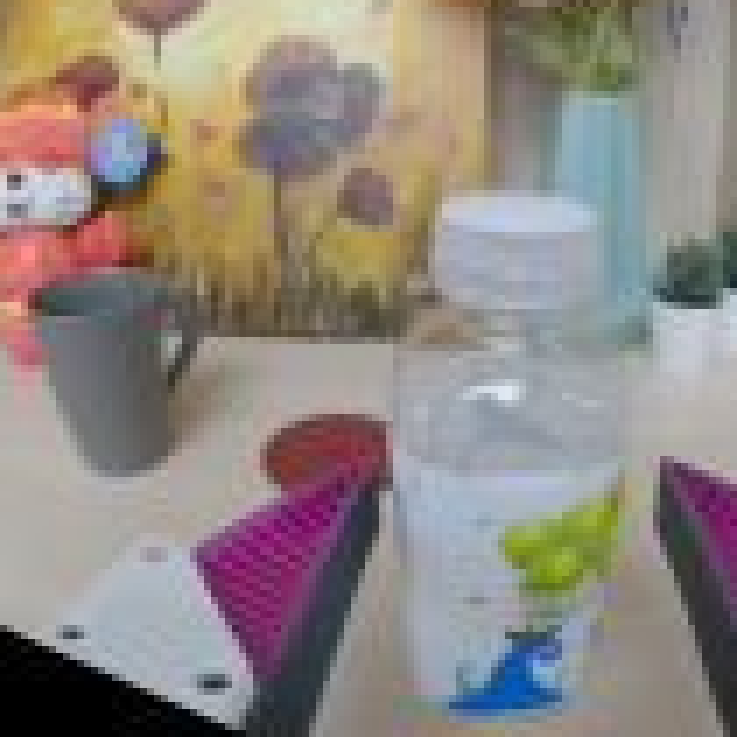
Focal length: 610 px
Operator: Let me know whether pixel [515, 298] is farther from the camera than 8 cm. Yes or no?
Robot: yes
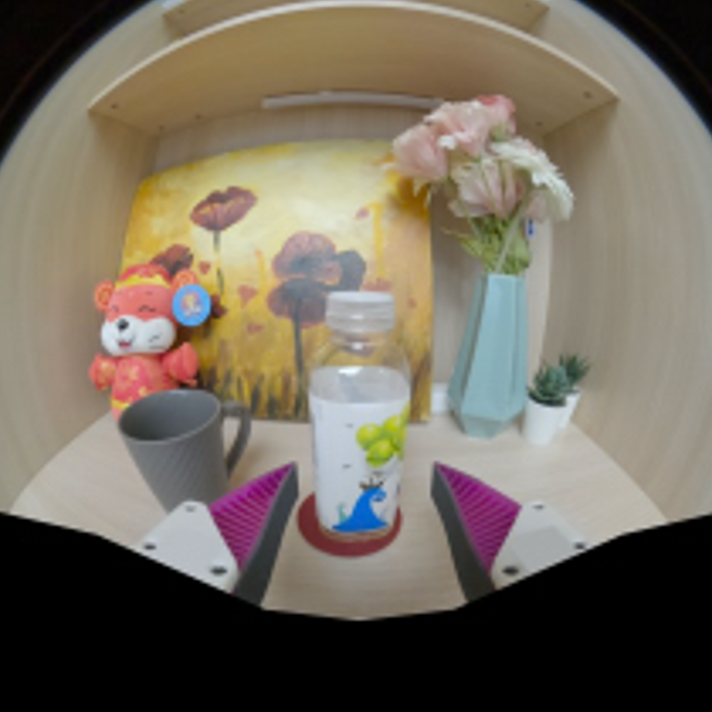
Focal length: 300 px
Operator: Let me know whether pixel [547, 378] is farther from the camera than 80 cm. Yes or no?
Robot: no
